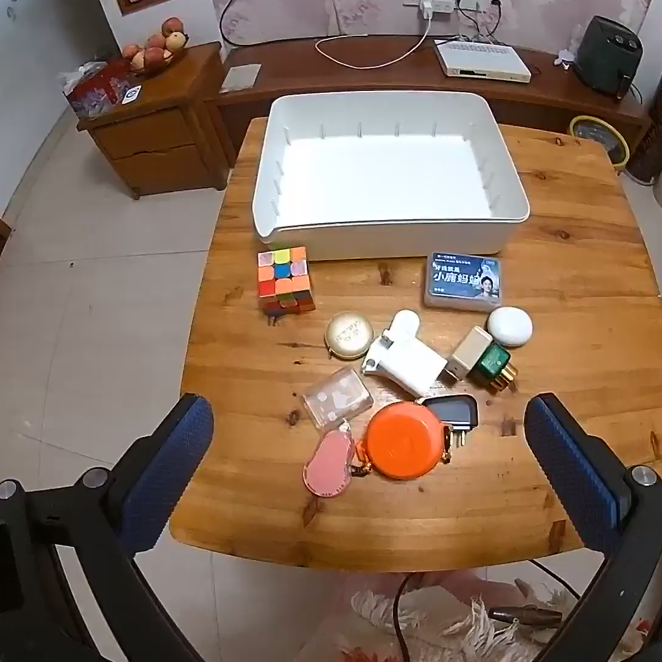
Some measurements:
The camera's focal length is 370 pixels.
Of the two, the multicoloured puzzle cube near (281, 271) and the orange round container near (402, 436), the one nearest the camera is the orange round container.
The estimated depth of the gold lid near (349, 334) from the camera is 0.41 m.
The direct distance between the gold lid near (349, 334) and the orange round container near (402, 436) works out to 0.13 m.
